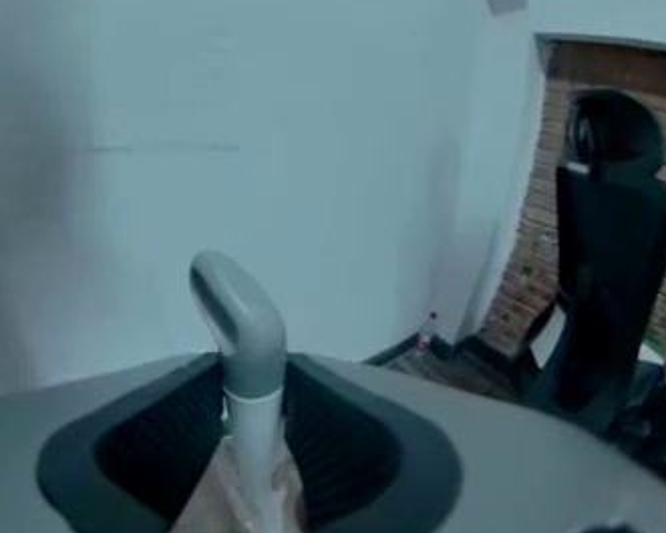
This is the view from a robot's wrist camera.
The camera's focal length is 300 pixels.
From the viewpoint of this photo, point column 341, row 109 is 25.0 in away.
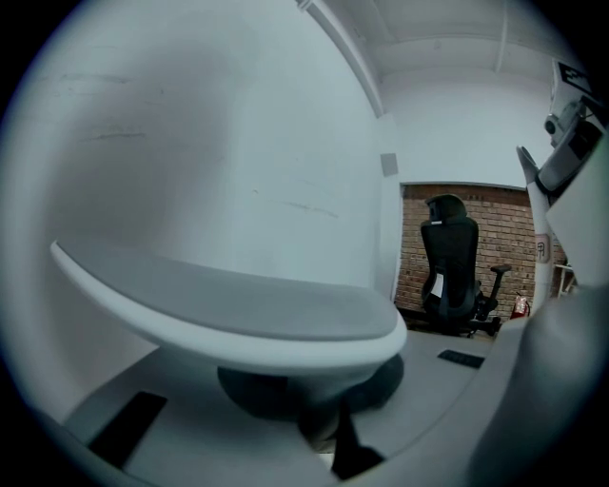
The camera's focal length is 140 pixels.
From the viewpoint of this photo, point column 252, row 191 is 10.3 in away.
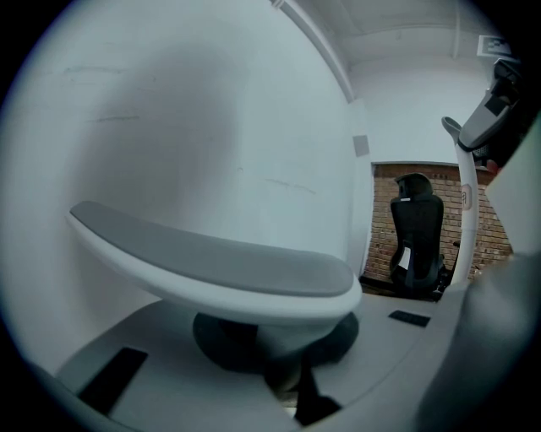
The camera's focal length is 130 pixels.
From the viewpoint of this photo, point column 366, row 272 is 49.9 in away.
